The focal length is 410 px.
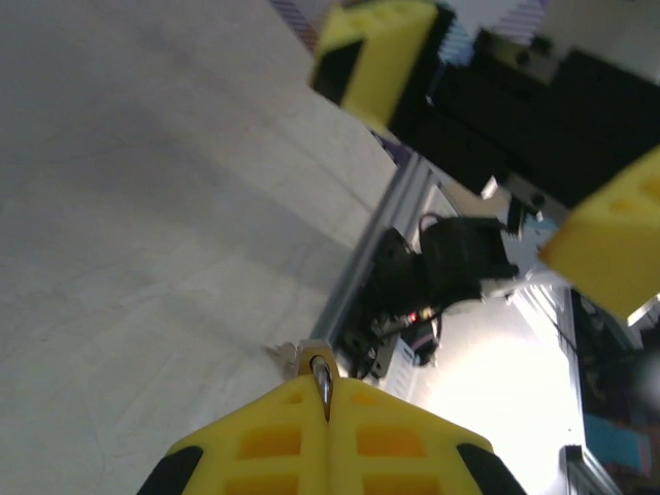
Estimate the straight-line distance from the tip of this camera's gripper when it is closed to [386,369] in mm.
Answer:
356

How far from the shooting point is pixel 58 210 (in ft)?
0.893

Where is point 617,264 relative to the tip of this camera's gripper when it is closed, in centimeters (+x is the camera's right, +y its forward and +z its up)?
(6.9, 0.3, 3.1)

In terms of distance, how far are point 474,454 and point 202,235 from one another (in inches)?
12.29

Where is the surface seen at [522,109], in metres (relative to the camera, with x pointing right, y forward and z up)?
(0.083, 0.168, 0.058)

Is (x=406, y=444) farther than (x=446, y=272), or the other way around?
(x=446, y=272)

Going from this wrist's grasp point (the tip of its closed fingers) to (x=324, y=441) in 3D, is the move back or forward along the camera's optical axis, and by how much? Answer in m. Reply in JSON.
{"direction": "back", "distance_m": 0.029}

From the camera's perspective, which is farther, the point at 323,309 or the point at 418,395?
the point at 418,395

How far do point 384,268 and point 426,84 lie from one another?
0.962 feet

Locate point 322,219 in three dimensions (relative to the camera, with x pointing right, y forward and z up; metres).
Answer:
(-0.002, 0.458, 0.034)

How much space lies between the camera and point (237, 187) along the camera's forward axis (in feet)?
1.276

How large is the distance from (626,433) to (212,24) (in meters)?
3.628

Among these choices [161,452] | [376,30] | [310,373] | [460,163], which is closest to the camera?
[310,373]

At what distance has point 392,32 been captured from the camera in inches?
6.02

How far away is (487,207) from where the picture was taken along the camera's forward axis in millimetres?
708

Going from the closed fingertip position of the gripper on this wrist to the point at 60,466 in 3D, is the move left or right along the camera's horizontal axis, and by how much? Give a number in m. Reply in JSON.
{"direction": "left", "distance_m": 0.149}

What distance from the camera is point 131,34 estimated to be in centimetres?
36.8

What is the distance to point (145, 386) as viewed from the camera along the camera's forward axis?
0.885 feet

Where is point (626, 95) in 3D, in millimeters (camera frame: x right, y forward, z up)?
(106, 141, 54)

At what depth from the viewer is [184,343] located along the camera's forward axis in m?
0.299

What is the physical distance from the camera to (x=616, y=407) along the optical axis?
9.728ft

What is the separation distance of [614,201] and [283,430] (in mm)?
90

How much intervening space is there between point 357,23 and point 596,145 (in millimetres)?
102

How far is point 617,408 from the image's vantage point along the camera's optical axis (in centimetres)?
295.8

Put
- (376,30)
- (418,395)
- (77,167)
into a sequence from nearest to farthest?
(376,30), (77,167), (418,395)

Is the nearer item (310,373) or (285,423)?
(285,423)

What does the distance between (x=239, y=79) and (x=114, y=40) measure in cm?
13.2
